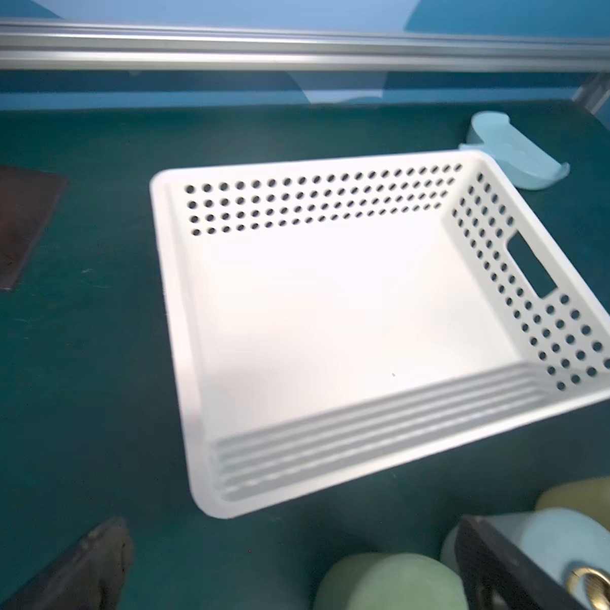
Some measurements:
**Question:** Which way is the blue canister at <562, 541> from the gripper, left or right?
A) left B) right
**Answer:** B) right

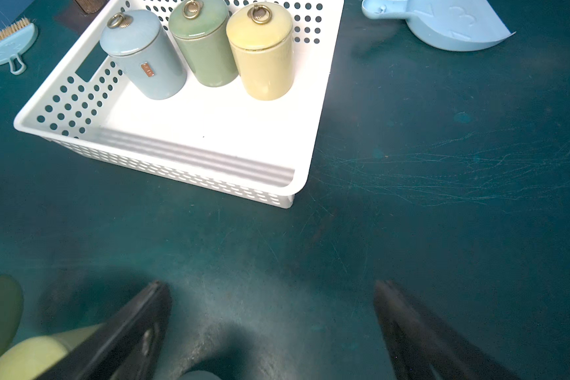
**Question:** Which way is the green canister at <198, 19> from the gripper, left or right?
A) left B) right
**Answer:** A) left

